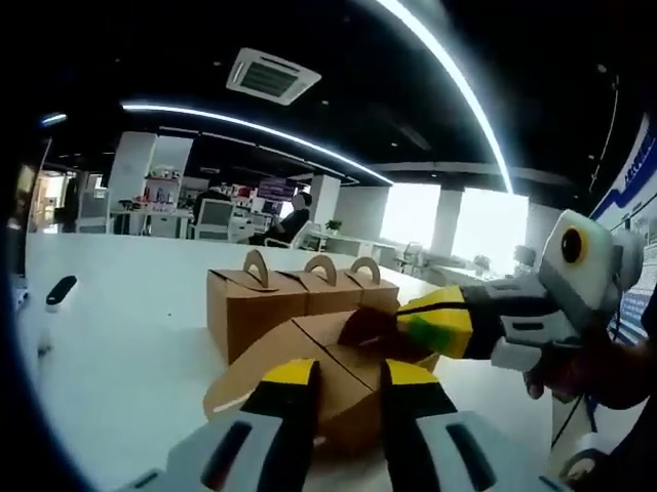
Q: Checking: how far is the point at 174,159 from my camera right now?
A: About 8 ft
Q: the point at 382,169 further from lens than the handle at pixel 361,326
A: Yes
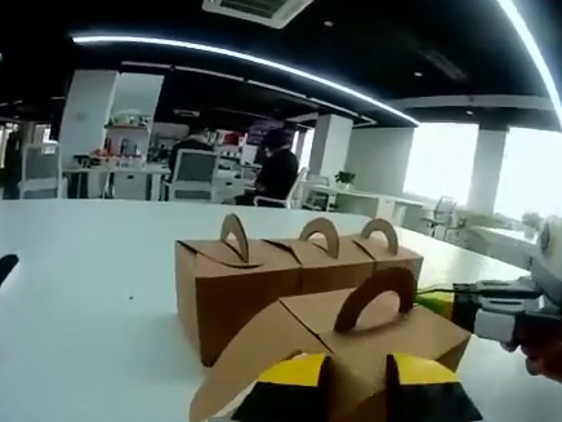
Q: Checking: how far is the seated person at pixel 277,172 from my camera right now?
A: About 8 ft
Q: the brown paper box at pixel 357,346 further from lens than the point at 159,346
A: No
